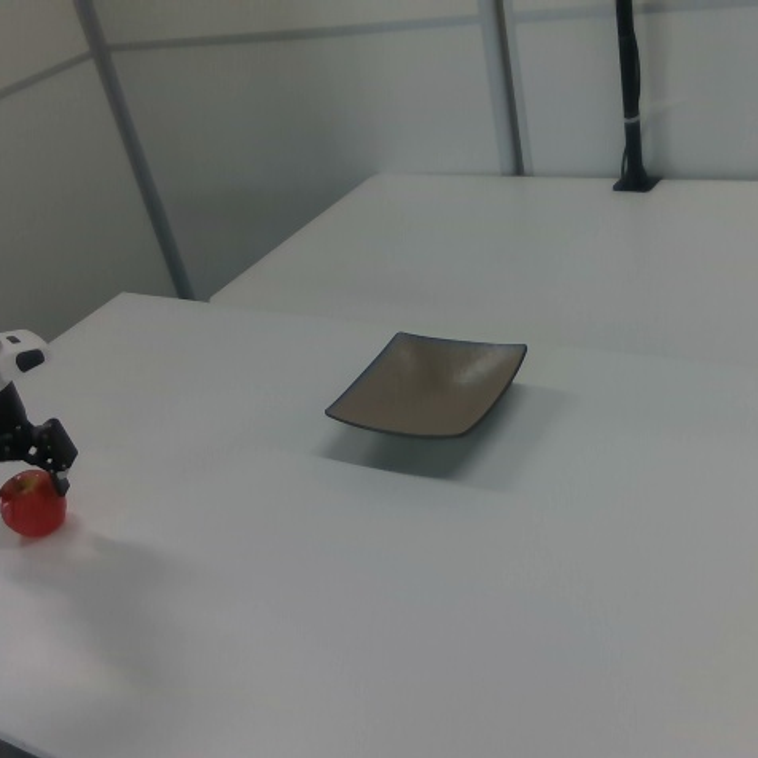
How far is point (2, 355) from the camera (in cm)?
109.1
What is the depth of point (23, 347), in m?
1.111
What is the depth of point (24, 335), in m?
1.141
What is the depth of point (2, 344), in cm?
110.7
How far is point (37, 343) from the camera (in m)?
1.125
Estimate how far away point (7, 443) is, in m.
1.148
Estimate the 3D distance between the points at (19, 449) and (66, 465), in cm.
5.5
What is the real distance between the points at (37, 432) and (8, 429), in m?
0.035
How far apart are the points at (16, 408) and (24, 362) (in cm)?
5.9
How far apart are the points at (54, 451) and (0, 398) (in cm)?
9.1
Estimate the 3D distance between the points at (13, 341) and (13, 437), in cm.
11.6
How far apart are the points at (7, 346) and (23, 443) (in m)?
0.124
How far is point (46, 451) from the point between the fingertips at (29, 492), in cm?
7.2
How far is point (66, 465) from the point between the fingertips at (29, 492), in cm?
8.6
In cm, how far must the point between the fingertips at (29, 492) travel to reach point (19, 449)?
8.6
